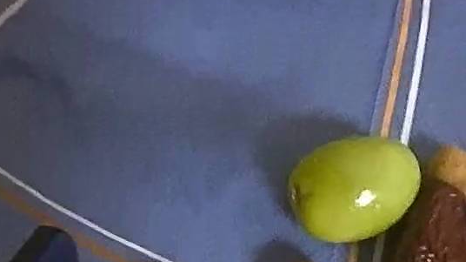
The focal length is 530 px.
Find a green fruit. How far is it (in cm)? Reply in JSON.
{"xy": [356, 185], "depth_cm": 18.9}
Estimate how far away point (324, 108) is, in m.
0.238
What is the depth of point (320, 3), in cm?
26.9
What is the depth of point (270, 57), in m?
0.249
